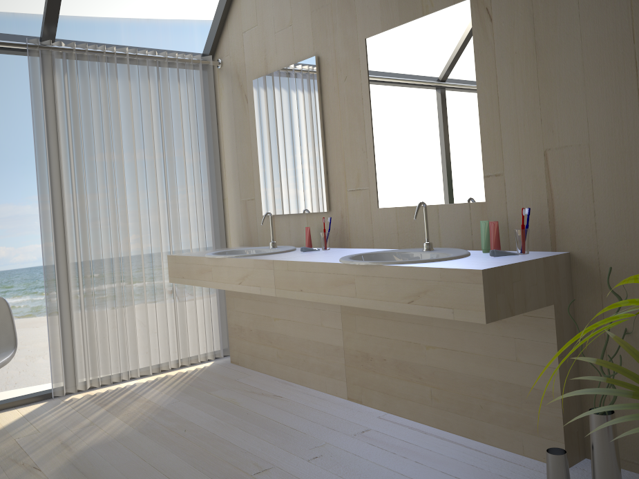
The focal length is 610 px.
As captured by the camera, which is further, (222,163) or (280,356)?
(222,163)

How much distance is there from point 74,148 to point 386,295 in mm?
2289

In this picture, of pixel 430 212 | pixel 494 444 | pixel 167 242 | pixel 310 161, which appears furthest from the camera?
pixel 167 242

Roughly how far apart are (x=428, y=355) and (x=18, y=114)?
487 inches

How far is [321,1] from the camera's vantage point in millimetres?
3286

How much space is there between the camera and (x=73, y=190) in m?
3.60

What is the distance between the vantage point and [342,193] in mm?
3302

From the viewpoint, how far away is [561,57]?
225 centimetres

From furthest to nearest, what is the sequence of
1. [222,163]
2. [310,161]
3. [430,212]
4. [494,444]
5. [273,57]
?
[222,163] → [273,57] → [310,161] → [430,212] → [494,444]

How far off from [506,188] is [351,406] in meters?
1.36

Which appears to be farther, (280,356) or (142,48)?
(142,48)

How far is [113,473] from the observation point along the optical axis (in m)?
2.52

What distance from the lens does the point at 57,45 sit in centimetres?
353

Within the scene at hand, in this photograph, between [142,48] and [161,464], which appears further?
[142,48]

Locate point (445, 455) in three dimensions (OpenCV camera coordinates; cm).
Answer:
(49, 85, 247)

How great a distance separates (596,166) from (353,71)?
139 cm

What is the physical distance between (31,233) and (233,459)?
11729mm

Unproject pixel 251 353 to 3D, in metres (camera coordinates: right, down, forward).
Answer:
(-0.44, 0.73, 3.95)

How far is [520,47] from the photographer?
2.38 metres

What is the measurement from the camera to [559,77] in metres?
2.27

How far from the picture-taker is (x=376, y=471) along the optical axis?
2370 millimetres

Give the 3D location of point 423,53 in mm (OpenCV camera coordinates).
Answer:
(476, -855, 2771)

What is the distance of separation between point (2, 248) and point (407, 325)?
39.2ft
